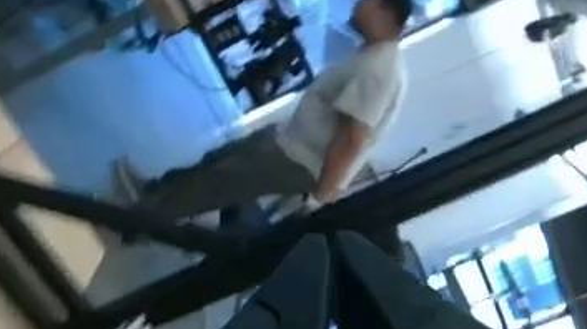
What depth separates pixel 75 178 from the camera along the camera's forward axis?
2.171m

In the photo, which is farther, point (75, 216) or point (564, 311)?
point (564, 311)

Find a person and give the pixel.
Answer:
(351, 102)

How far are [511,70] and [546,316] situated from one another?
6.565 feet

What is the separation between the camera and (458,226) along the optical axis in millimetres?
4350

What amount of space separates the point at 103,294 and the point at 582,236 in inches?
171.72

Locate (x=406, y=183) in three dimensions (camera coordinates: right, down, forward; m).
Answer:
(0.101, 0.017, 0.482)

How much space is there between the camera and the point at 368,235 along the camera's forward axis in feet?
1.616

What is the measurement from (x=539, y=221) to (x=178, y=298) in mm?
4248

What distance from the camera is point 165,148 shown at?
3217 mm

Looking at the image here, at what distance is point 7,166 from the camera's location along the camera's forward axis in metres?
0.603

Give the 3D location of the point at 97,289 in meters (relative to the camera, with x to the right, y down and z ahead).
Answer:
(-0.228, 0.145, 0.619)

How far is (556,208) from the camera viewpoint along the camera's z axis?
4.217 metres

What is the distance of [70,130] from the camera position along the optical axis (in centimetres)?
229.1

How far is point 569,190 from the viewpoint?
165.53 inches

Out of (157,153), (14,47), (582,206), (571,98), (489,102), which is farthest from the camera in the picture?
(489,102)

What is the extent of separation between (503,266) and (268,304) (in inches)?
181.59

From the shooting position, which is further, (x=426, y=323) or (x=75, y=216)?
(x=75, y=216)
